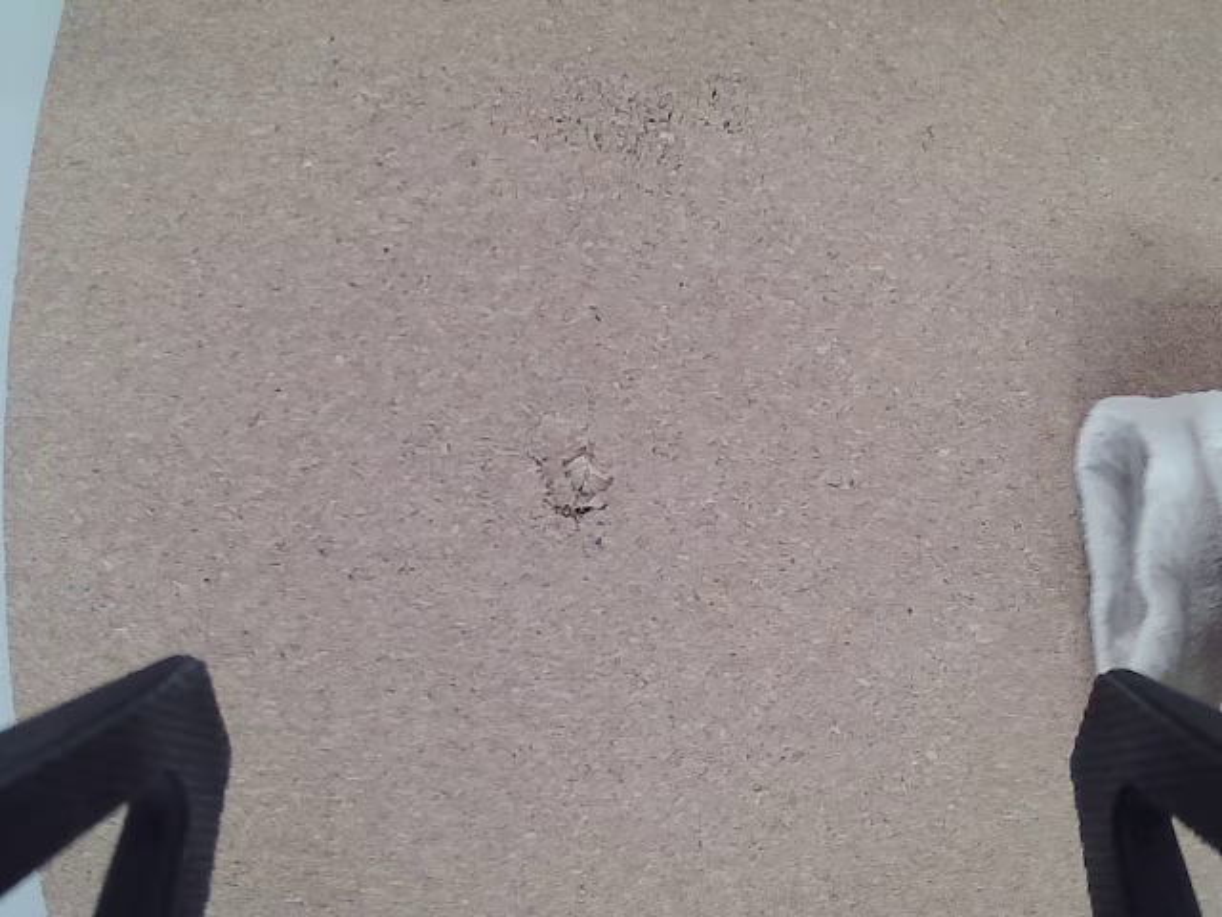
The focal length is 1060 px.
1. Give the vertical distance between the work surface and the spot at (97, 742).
about 12.1cm
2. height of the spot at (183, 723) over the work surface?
about 10.6cm
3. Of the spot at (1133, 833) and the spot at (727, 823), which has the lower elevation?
the spot at (727, 823)
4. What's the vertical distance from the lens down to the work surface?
about 19.7cm
